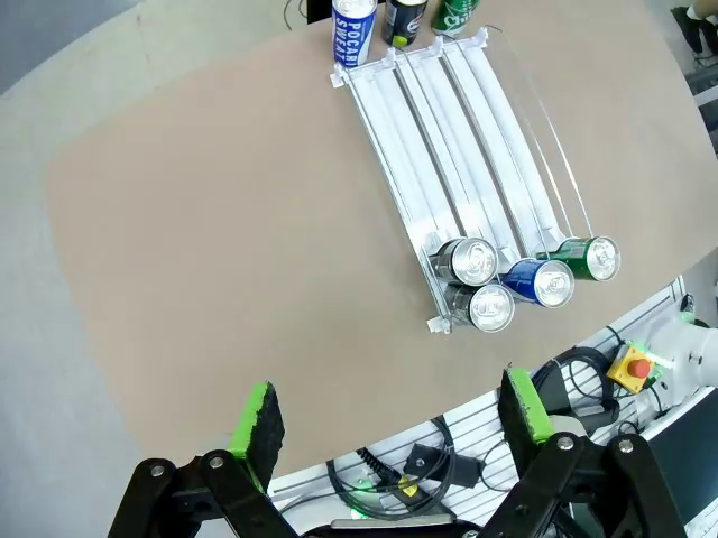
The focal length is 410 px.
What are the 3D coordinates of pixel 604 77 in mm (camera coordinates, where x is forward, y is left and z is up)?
(553, -423, 339)

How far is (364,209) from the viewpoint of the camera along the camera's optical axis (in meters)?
0.53

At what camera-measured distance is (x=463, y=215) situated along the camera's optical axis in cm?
53.4

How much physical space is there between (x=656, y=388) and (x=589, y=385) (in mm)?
185

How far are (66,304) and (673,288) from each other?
1.99 m

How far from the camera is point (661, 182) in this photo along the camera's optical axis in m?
0.57

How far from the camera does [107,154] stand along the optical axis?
1.659ft

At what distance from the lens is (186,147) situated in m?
0.51

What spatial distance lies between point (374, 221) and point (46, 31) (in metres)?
2.08

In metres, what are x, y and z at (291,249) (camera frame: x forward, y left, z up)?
(0.528, 0.089, 0.033)

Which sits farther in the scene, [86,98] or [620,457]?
[86,98]

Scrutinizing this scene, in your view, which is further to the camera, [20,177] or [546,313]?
[20,177]

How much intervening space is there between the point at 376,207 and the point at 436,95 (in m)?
0.18

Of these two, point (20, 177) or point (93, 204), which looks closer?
point (93, 204)

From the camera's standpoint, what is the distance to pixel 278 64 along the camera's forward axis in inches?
20.39

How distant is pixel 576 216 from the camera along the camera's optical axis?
21.77 inches

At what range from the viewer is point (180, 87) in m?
0.51
